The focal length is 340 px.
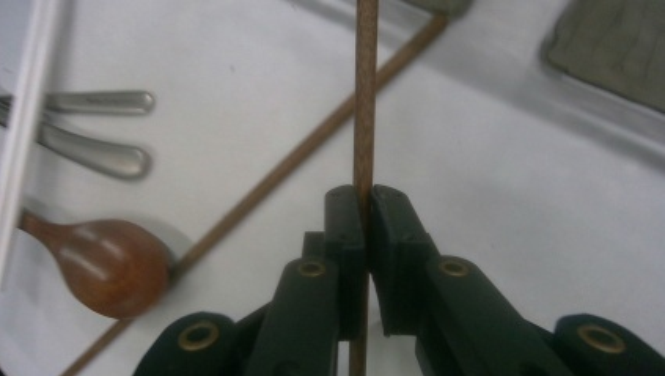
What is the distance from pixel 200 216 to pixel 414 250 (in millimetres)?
125

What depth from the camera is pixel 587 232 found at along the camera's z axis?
0.134 meters

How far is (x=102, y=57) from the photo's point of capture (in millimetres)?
196

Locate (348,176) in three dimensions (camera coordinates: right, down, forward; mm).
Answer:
(7, -5, 156)

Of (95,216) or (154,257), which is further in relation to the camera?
(95,216)

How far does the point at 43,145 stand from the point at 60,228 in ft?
0.188

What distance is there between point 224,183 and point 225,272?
0.043 meters

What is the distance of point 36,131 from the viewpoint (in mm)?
185

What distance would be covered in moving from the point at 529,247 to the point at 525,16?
0.103 m

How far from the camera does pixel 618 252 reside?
0.130m

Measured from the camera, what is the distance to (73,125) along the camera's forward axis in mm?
192

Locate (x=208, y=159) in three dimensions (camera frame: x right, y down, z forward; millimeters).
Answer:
(-62, -14, 171)

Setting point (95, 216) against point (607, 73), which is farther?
point (95, 216)

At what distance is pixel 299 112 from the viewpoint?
166 mm

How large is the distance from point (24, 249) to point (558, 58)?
27.7 centimetres

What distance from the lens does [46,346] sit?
0.170 m

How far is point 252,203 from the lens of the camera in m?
0.162

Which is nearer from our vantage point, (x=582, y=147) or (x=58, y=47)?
(x=582, y=147)

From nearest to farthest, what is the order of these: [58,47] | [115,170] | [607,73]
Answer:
1. [607,73]
2. [115,170]
3. [58,47]

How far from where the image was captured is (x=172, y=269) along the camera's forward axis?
16.4cm

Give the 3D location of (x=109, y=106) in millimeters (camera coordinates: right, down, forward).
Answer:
(-123, -45, 187)

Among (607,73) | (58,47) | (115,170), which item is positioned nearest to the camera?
(607,73)
